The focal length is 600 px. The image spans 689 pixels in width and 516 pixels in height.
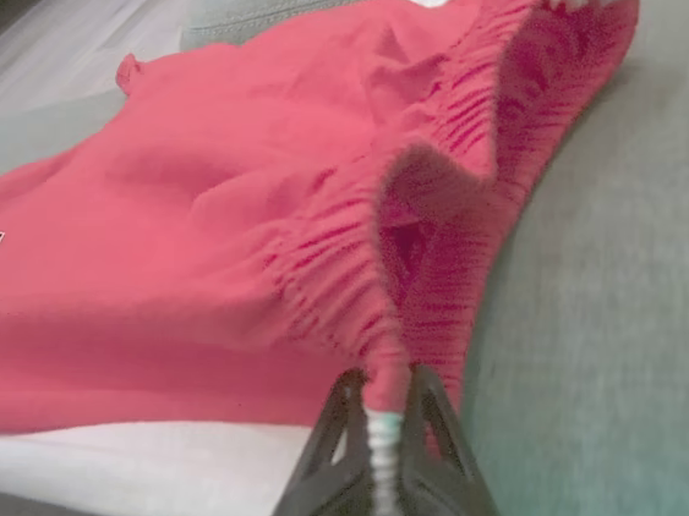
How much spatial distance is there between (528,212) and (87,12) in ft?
7.658

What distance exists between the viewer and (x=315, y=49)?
0.781 ft

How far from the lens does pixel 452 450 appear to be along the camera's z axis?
82 mm

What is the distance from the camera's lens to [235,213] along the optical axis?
0.544 ft

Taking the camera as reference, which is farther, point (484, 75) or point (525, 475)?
point (484, 75)

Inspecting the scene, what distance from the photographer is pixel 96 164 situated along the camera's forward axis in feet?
0.815

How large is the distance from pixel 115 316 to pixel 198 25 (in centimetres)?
46.2

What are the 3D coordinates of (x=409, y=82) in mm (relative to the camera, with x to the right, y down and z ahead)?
(20, -52, 187)

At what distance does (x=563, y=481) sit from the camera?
10.6cm

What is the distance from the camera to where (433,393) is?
0.302 ft

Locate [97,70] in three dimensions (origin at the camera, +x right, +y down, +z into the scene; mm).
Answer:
(-650, -490, 1702)

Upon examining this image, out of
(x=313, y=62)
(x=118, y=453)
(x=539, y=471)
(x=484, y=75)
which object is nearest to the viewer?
(x=539, y=471)

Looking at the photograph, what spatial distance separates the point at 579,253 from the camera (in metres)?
0.143

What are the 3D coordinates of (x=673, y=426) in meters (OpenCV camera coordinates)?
(0.061, 0.031, 0.106)

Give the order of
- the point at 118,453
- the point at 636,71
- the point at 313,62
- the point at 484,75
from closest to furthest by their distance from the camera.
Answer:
the point at 118,453 → the point at 484,75 → the point at 636,71 → the point at 313,62

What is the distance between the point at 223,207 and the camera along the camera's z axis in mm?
168

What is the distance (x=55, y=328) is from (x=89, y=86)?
1.644 meters

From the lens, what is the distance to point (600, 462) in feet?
0.347

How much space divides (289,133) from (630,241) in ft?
0.370

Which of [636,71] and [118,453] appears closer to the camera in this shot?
[118,453]

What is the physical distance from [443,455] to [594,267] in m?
0.075

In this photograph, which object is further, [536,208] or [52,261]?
[52,261]
